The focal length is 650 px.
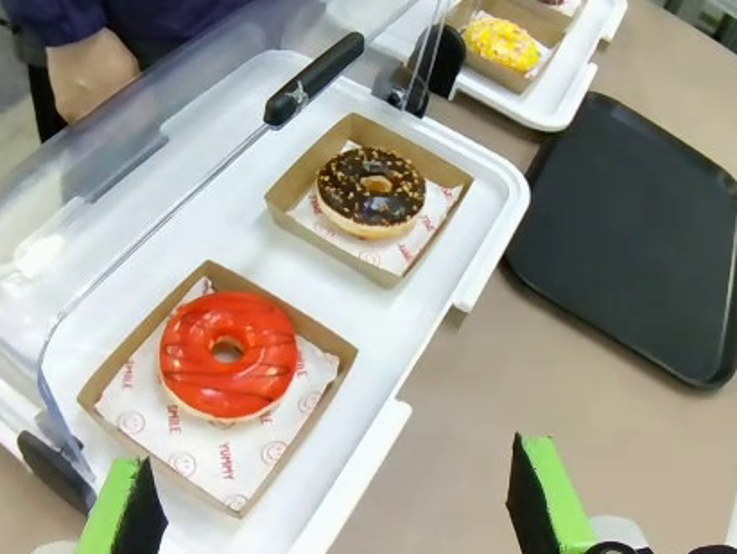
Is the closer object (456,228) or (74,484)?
(74,484)

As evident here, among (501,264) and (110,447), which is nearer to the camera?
(110,447)

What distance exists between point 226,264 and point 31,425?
0.659 feet

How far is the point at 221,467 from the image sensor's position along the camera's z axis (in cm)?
40.5

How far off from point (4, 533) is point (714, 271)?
0.690 meters

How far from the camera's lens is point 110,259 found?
480mm

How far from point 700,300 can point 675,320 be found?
0.051 m

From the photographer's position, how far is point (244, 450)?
1.359ft

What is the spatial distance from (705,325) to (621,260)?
108 mm

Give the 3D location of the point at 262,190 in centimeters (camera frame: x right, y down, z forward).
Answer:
(-9.1, -7.5, 55.3)

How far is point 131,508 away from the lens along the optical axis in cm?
11.4

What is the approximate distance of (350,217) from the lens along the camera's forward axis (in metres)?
0.528

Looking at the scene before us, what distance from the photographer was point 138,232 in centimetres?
50.2

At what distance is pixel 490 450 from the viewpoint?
1.512 ft

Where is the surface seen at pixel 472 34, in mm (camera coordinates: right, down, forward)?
(126, -284, 721)

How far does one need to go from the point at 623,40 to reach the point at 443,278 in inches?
24.02

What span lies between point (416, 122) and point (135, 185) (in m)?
0.272

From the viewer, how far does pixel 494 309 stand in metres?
0.538

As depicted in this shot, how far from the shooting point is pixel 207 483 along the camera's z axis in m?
0.396

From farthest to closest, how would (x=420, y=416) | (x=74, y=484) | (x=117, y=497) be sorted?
(x=420, y=416) → (x=74, y=484) → (x=117, y=497)

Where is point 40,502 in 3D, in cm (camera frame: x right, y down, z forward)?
(-21.4, 14.9, 36.9)

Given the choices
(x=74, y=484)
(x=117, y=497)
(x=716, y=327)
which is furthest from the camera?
(x=716, y=327)

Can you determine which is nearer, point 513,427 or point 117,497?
point 117,497
